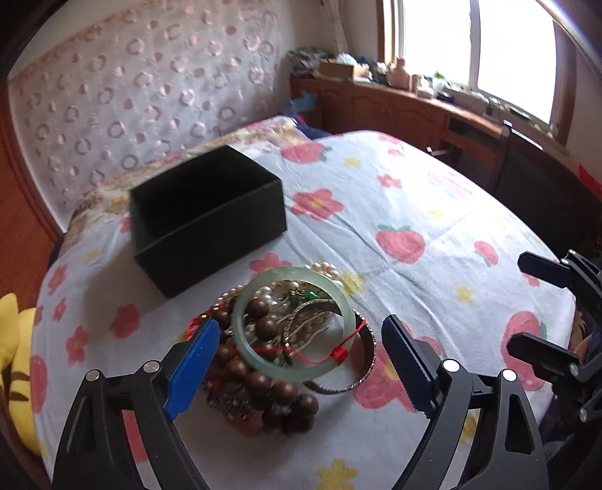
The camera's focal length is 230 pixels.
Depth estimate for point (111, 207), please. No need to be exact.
765 millimetres
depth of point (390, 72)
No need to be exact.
1165 millimetres
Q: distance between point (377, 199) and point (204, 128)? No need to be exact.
1968 millimetres
